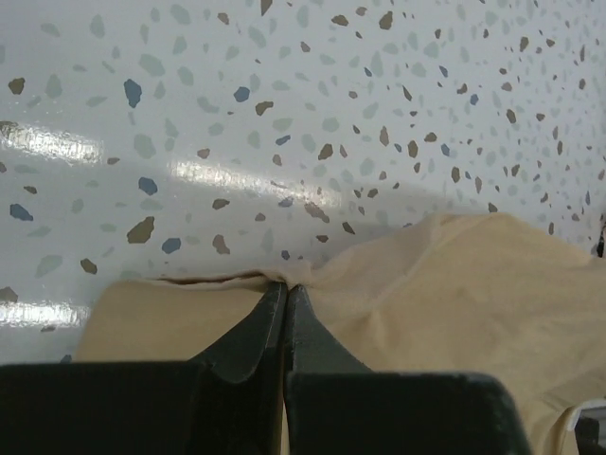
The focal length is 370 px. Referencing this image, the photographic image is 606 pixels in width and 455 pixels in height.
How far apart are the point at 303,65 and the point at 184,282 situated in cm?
22.7

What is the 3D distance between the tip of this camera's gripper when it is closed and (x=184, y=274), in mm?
187

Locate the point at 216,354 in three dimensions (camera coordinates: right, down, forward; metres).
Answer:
(-0.020, 0.027, 0.080)

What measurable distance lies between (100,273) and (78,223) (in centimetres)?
4.1

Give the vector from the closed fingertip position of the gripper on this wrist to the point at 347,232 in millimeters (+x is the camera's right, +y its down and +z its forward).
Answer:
(48, -22, 228)

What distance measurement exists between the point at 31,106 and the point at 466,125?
0.433m

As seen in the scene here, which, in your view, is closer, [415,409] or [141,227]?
[415,409]

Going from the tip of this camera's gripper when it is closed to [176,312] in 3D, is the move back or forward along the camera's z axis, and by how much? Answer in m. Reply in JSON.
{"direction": "forward", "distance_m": 0.134}

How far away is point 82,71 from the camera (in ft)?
0.895

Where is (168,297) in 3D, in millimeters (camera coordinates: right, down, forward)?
(-110, 52, 286)

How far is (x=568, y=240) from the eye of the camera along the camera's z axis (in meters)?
0.546

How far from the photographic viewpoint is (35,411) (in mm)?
31

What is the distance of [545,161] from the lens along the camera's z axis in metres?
0.517

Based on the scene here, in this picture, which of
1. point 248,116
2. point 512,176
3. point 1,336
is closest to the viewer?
point 1,336

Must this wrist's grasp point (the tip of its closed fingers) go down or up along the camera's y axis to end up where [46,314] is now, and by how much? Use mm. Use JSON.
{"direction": "down", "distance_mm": 37}

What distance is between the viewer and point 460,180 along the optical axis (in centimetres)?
44.3

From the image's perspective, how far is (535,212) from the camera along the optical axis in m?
0.509

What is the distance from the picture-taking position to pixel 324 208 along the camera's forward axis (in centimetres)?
36.4

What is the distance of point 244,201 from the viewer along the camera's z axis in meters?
0.329

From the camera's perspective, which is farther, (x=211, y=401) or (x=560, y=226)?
(x=560, y=226)

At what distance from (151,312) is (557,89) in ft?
1.960

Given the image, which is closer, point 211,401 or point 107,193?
point 211,401

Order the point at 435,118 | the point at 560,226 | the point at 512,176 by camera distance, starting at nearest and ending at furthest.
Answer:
the point at 435,118 < the point at 512,176 < the point at 560,226

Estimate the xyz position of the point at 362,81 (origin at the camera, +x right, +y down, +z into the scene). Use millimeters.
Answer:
(55, -153, 380)

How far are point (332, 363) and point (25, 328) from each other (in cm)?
28.3

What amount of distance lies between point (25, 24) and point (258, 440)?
1.075 feet

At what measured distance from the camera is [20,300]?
0.260 metres
